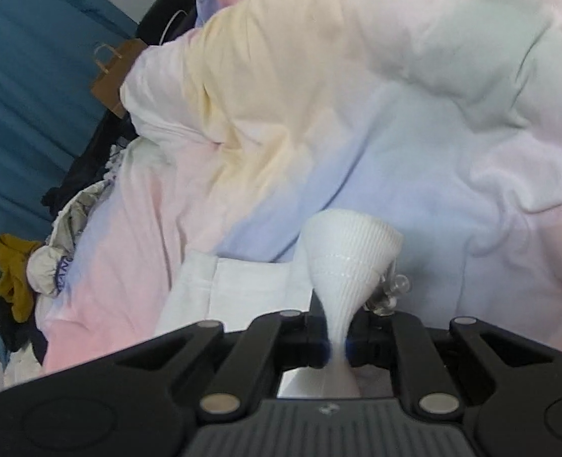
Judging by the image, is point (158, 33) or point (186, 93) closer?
point (186, 93)

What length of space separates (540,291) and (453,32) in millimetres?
143

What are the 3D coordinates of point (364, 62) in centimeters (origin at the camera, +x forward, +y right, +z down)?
(22.7, 5.3, -10.9)

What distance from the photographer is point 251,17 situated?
0.976ft

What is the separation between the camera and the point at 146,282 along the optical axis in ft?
1.297

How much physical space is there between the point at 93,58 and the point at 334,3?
1.845 meters

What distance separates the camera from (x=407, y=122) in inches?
8.75

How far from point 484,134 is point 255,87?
8.40 inches

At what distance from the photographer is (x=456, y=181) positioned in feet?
0.629

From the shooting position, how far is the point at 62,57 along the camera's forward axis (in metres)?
1.488

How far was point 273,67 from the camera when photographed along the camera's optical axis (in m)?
0.298

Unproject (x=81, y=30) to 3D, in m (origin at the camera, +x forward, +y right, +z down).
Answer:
(1.548, -1.064, -0.985)

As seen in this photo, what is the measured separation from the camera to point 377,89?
23.2 centimetres

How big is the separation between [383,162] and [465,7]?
112 millimetres

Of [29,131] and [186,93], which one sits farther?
[29,131]

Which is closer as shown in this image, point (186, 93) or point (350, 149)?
point (350, 149)

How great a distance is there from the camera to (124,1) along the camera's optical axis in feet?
5.277
